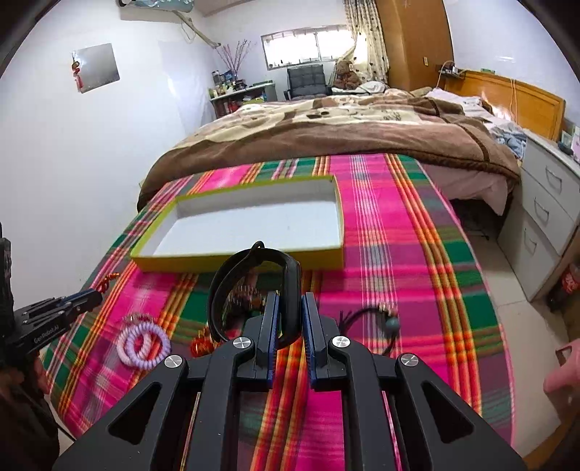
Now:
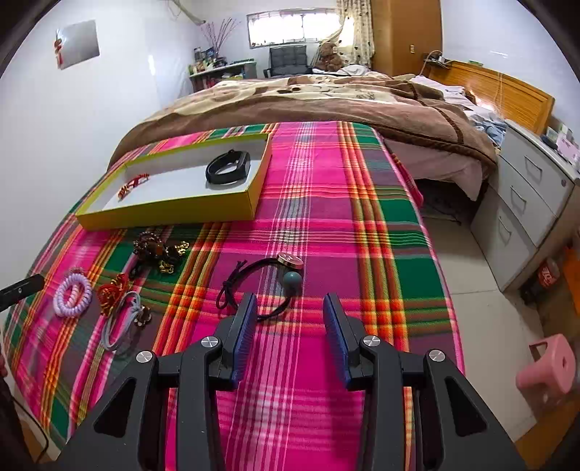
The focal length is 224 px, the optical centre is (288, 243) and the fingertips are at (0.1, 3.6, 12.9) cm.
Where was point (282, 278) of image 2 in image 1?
[383, 324]
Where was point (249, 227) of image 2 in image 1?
[341, 276]
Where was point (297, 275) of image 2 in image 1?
[398, 321]
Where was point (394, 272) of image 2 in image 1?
[463, 309]
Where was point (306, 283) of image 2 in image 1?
[401, 326]
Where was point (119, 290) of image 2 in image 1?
[213, 344]
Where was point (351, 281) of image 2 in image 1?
[434, 320]
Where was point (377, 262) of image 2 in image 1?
[450, 302]
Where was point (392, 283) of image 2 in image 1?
[463, 318]
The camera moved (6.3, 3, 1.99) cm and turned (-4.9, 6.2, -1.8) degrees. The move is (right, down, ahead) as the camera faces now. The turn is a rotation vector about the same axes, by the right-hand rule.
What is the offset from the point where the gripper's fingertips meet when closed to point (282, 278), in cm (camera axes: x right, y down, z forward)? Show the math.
In image 1: (383, 324)
Lens distortion: too large to triangulate
Estimated depth ≈ 16.3 cm
Right of the camera = (x - centre x) × depth / focal length = (282 - 288) × 16.3 / 224 = -0.4 cm
Down from the camera = (y - centre y) × depth / focal length = (278 - 243) × 16.3 / 224 = 2.5 cm
Offset = (right, down, depth) - fingertips = (-0.4, 2.5, 16.3) - (0.1, 3.6, 12.9) = (-0.5, -1.1, 3.4) cm
If I closed now, would that point be between the fingertips? no
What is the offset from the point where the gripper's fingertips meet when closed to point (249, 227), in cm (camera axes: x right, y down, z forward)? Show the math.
In image 1: (341, 276)
Lens distortion: small
Without the rotation = (341, 276) rotated by (4.9, -6.2, 1.8) degrees = (315, 257)
Shift in x = 315 - 249 = 66 px
Pixels from centre = 315 - 288 = 27 px
Depth = (focal length × move right - pixels from centre × move ahead) / shift = (224 × 6.3 - 27 × 1.99) / 66 = (1411.2 - 53.73) / 66 = 1357.47 / 66 = 20.6 cm
Right of the camera = (x - centre x) × depth / focal length = (249 - 288) × 20.6 / 224 = -3.6 cm
Down from the camera = (y - centre y) × depth / focal length = (227 - 243) × 20.6 / 224 = -1.5 cm
Offset = (right, down, depth) - fingertips = (-3.6, -1.5, 20.6) - (0.1, 3.6, 12.9) = (-3.7, -5.1, 7.7) cm
If I closed now, would that point be between the fingertips? no
